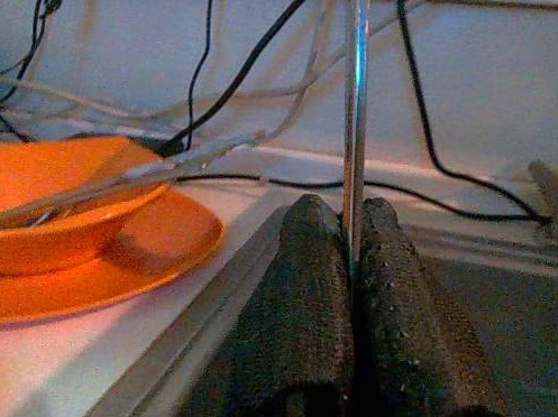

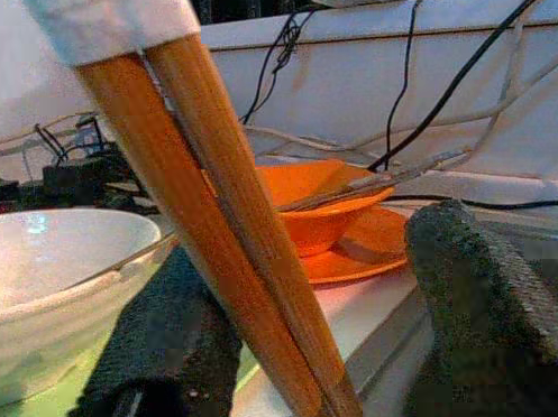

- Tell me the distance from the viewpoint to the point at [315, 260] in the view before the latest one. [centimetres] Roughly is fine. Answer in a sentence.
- That's 7 cm.
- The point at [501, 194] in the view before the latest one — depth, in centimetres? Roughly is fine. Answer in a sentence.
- It's roughly 40 cm from the lens.
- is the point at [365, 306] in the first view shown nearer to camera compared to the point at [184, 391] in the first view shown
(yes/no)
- Yes
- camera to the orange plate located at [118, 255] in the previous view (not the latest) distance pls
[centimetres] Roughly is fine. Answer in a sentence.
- I'd estimate 33 cm.
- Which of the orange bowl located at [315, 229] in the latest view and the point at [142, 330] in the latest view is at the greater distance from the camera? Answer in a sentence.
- The more distant is the orange bowl located at [315, 229] in the latest view.
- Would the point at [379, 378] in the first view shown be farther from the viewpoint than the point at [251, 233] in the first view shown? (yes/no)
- No
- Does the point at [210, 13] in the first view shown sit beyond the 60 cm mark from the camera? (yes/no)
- No
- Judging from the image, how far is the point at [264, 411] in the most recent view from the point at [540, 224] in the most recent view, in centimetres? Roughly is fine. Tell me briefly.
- Roughly 34 cm.
